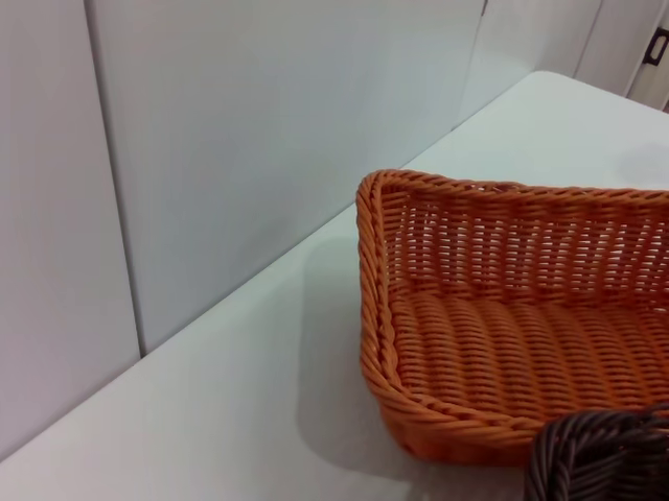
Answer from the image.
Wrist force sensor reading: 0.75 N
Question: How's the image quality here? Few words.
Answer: A bit soft and grainy

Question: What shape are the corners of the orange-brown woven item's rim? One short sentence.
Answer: The corners of the rim are rounded.

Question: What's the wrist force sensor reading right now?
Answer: 0.75 N

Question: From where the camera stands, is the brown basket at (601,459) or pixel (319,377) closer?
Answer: brown basket at (601,459)

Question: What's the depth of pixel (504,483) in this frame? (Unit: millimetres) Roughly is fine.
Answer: 363

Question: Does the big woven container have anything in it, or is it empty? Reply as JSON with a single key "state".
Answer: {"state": "empty"}

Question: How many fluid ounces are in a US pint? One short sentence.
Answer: A US pint is 16 US fluid ounces.

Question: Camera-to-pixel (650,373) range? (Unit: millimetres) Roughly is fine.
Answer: 429

